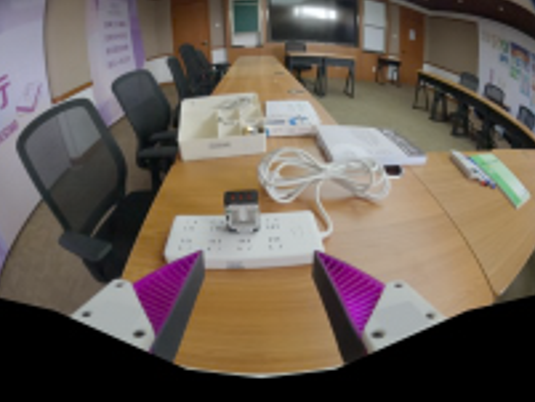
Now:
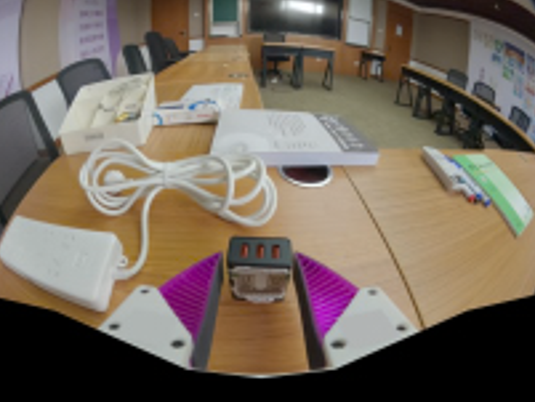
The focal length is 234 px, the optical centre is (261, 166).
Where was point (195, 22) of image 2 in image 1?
[216, 33]
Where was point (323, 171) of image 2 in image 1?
[397, 168]
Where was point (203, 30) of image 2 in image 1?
[225, 40]
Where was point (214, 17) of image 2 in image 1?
[235, 27]
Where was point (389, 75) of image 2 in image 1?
[405, 80]
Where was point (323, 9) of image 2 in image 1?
[339, 17]
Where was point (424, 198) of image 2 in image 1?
[455, 183]
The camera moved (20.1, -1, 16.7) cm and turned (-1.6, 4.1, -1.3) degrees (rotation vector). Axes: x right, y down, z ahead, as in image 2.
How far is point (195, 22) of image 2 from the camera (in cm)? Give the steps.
In image 1: (216, 33)
Lens distortion: too large to triangulate
Estimated depth ~ 441.2 cm
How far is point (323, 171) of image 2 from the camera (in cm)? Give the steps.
In image 1: (397, 168)
Lens distortion: too large to triangulate
Estimated depth ~ 35.4 cm
